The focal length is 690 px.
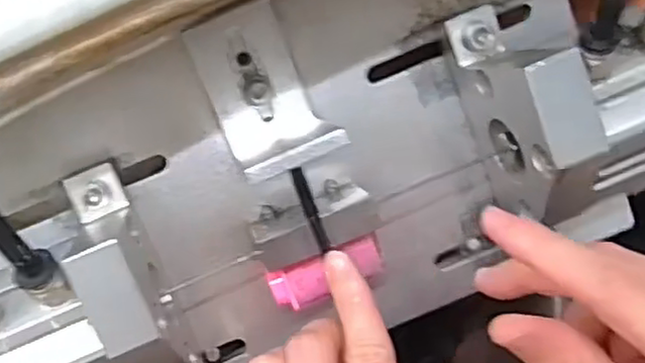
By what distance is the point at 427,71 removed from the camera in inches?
11.86

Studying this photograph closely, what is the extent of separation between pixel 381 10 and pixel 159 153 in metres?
0.111

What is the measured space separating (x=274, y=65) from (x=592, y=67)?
0.385 ft

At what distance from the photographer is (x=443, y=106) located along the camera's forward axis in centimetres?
30.7

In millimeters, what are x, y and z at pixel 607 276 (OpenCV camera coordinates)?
(80, 27, 205)

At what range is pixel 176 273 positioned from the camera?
0.294m

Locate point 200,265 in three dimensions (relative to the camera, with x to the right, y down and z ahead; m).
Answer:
(-0.053, 0.036, 0.296)

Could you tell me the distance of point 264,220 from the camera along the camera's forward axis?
295 millimetres

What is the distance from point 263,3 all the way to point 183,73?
4.3 cm

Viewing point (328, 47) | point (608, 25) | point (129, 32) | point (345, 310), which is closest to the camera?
point (129, 32)

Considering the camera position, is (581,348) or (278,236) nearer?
(581,348)

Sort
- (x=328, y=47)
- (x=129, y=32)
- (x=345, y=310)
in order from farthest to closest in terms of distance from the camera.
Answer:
(x=328, y=47) → (x=345, y=310) → (x=129, y=32)

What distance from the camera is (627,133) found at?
0.250m

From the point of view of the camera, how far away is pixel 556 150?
0.806ft

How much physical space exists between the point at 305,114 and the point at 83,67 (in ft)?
0.347

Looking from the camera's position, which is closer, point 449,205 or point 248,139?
point 248,139

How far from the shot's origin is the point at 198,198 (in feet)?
0.961

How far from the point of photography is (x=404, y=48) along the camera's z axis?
297mm

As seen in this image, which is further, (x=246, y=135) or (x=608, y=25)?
(x=246, y=135)

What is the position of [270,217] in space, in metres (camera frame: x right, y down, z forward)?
(-0.023, 0.015, 0.295)

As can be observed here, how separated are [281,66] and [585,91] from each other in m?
0.114

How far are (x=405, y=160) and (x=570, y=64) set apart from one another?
86mm

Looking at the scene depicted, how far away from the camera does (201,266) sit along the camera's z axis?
0.296m
